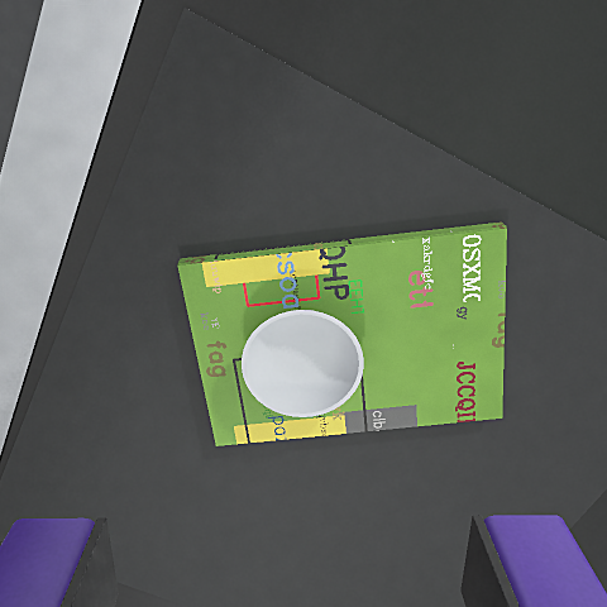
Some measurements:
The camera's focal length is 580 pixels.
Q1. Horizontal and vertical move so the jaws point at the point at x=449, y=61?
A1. Jog 3.6 inches right and 3.0 inches up.

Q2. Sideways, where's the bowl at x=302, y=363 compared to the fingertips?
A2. About 0.3 inches right, I think.

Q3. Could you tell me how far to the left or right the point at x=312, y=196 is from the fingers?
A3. 0.6 inches right.

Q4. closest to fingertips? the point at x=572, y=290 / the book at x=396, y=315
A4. It would be the book at x=396, y=315.

